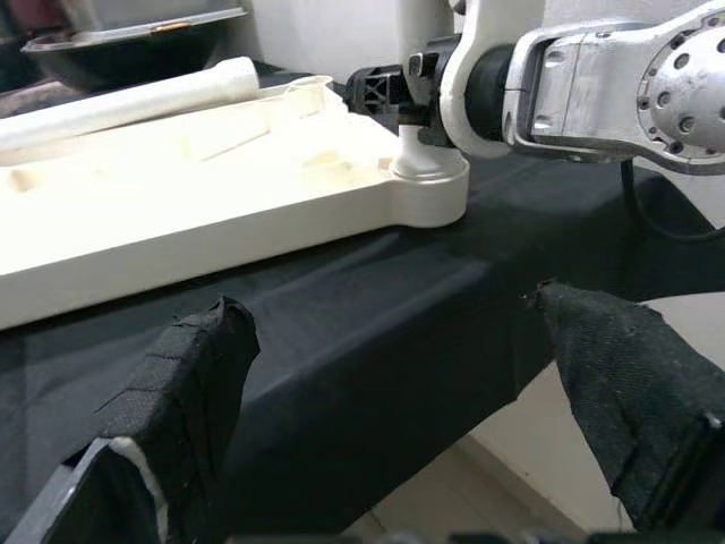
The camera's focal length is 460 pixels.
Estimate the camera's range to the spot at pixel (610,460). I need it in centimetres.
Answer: about 7.8 cm
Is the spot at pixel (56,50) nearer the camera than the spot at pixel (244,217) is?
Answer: no
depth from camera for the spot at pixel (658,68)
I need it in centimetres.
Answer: about 17.3 cm
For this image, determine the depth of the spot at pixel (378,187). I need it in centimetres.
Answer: about 31.7 cm
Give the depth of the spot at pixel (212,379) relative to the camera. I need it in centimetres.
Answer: about 8.0 cm
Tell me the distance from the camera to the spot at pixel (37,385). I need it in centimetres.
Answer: about 23.8 cm
